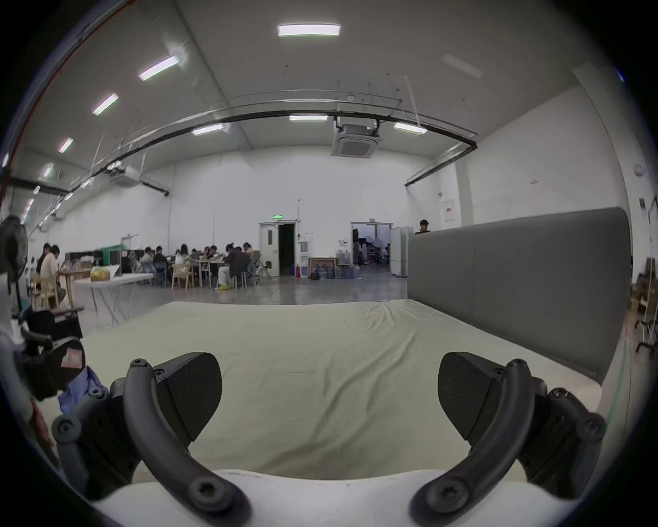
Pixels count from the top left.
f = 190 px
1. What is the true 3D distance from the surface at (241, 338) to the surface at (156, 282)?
659.0 centimetres
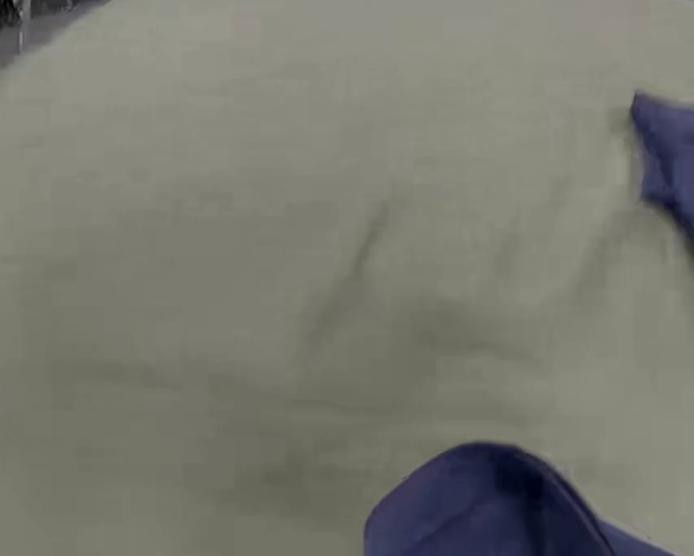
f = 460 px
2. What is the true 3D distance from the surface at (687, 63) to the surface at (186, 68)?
87.0 centimetres
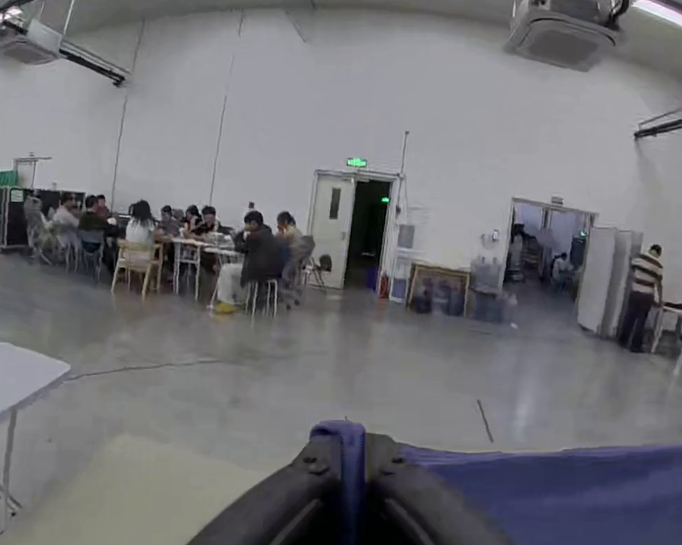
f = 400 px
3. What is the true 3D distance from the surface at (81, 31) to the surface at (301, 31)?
601.6 centimetres
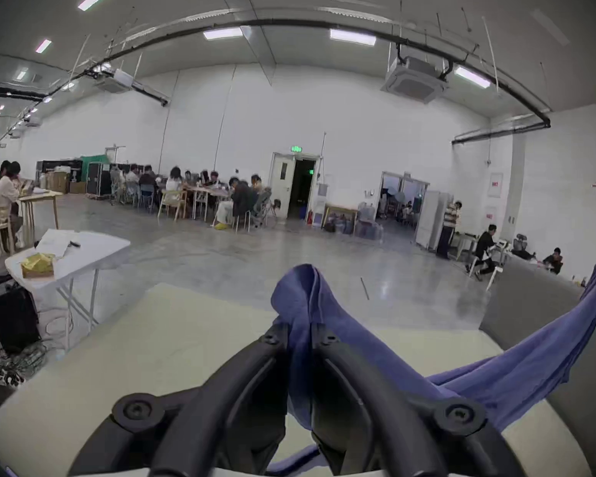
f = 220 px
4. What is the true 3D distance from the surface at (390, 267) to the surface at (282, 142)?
499.8 centimetres
